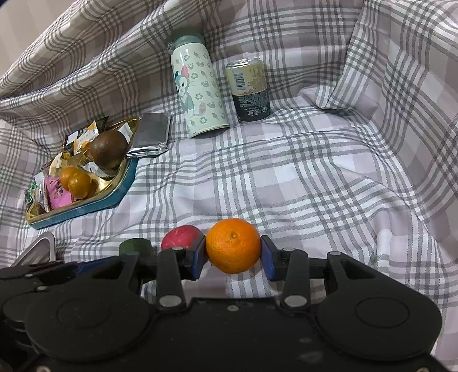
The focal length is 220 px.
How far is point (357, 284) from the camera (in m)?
0.059
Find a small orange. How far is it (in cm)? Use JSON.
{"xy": [232, 243], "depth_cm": 12.4}
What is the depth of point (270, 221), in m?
0.205
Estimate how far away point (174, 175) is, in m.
0.270
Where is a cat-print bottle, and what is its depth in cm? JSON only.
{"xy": [194, 78], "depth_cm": 28.0}
